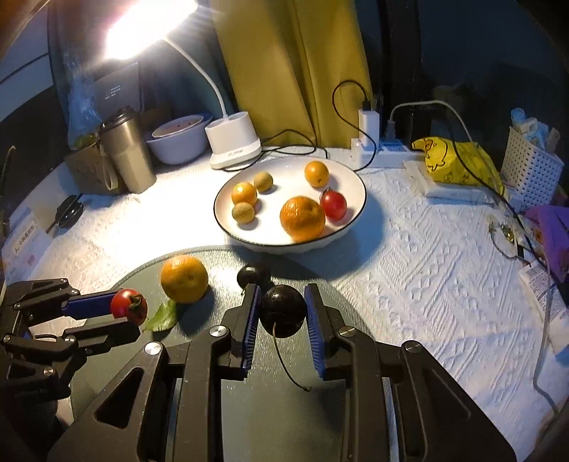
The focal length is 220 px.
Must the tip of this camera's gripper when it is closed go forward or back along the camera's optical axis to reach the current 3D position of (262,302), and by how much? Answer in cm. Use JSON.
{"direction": "back", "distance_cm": 1.8}

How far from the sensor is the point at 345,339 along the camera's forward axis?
2.88 inches

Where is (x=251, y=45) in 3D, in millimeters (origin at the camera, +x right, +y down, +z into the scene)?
(-51, -317, 267)

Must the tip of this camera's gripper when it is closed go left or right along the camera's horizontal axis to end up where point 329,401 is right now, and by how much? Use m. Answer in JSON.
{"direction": "right", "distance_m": 0.031}

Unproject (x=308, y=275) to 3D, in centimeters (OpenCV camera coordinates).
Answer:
(2.4, 3.9, 19.4)

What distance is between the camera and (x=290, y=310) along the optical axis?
10.6 centimetres

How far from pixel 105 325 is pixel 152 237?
198mm

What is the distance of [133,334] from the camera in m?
0.105

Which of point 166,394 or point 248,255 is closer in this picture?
point 166,394

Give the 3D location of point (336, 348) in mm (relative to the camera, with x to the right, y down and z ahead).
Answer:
(21, 44, 73)

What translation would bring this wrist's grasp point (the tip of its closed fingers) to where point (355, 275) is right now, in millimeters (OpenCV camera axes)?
(65, 3, 60)

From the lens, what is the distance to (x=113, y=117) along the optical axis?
0.886 feet

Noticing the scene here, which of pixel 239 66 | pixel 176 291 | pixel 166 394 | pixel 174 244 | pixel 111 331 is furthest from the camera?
pixel 239 66

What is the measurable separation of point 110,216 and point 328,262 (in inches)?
15.68

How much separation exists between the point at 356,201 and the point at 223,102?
12.57 inches

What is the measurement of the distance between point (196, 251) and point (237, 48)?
35.1 cm

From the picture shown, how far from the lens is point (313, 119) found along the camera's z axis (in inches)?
14.71

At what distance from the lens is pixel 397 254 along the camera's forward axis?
0.198 m

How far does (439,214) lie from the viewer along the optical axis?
225 millimetres

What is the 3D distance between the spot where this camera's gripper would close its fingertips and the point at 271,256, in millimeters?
90

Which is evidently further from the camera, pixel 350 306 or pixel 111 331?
pixel 350 306

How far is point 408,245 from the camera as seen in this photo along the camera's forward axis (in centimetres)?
20.3

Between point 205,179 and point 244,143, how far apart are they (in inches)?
4.24

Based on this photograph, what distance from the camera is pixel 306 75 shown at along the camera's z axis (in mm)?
307

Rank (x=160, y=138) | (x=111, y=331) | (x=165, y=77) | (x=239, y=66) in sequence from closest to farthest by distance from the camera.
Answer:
(x=111, y=331)
(x=239, y=66)
(x=160, y=138)
(x=165, y=77)

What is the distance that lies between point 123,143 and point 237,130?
21.8 cm

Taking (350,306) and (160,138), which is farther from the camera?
(160,138)
